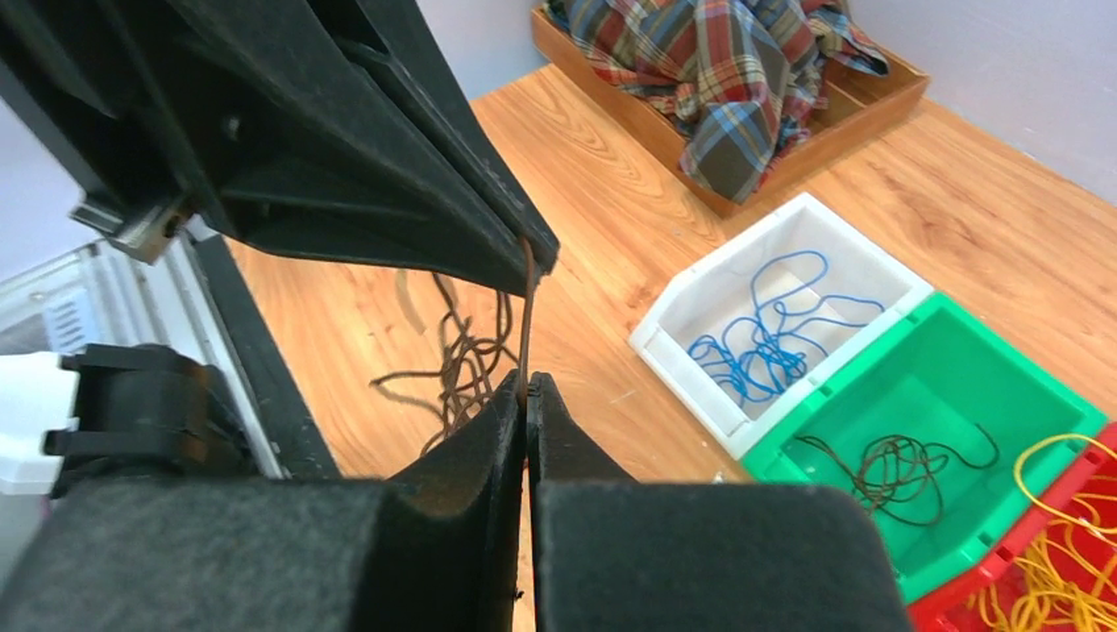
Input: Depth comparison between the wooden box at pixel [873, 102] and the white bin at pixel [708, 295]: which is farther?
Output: I think the wooden box.
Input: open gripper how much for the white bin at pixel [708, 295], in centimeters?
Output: 11.9 cm wide.
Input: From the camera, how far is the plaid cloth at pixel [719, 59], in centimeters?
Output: It's about 46.4 cm away.
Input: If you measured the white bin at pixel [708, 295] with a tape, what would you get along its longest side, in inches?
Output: About 7.3 in.
